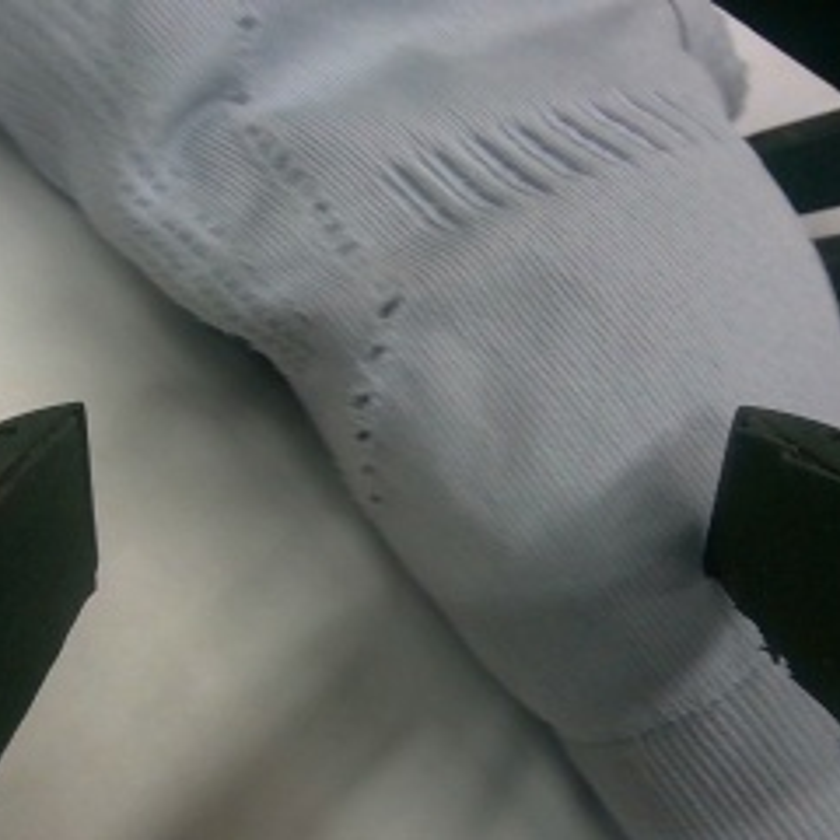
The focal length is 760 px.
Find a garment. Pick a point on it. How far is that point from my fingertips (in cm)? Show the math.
Where the fingertips would meet: at (402, 465), depth ≈ 11.2 cm
Garment: at (439, 187), depth ≈ 13.3 cm
Ahead = object depth - fingertip depth = 13.3 - 11.2 = 2.1 cm
Right of the fingertips ≈ 0.9 cm
Down from the fingertips ≈ -4.8 cm
Straight-line distance = √(ahead² + right² + down²) = √(2.1² + 0.9² + (-4.8)²) = 5.3 cm
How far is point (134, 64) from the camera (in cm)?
14.0
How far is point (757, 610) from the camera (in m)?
0.09
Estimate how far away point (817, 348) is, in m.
0.12
